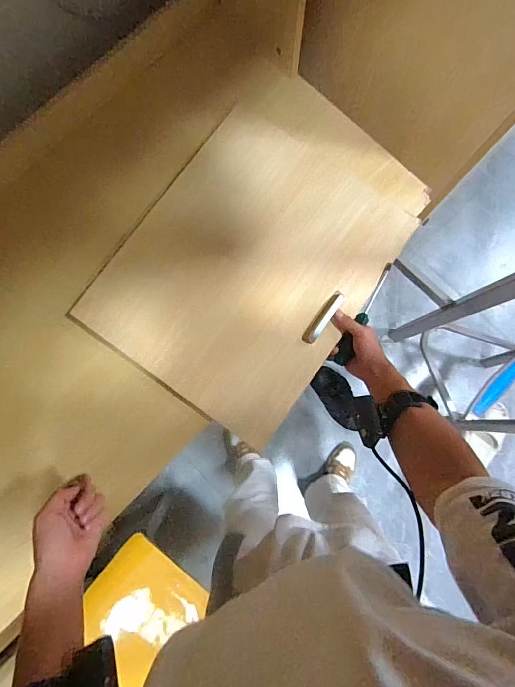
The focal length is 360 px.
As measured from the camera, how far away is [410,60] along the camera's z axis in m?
0.615

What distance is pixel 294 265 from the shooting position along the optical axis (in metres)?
0.641

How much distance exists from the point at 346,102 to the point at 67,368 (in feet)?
2.465

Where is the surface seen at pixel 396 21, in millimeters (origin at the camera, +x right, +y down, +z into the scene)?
(227, -526, 588)

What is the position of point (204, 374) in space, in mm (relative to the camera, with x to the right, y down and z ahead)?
(-92, 53, 621)

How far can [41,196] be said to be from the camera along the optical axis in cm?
74.3

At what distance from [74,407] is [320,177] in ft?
1.968

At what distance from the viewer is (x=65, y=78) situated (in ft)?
2.198

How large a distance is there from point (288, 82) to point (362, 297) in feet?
1.428

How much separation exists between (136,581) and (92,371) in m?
0.554

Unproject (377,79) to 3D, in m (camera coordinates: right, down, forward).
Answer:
(0.224, -0.493, 0.674)

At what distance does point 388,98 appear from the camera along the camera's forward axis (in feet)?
2.250

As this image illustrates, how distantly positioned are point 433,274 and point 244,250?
1.016 metres

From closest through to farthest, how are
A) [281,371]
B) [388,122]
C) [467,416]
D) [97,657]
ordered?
[97,657]
[281,371]
[388,122]
[467,416]

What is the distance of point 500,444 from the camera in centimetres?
125.4

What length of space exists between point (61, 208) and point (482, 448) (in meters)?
1.467

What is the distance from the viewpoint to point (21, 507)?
0.615 metres

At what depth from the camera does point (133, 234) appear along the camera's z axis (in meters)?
0.637

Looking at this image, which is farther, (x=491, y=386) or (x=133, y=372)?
(x=491, y=386)

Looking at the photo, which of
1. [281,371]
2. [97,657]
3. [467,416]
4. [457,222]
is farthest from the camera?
[457,222]

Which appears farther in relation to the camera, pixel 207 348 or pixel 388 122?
pixel 388 122

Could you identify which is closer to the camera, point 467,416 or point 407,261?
point 467,416

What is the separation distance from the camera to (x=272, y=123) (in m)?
0.661
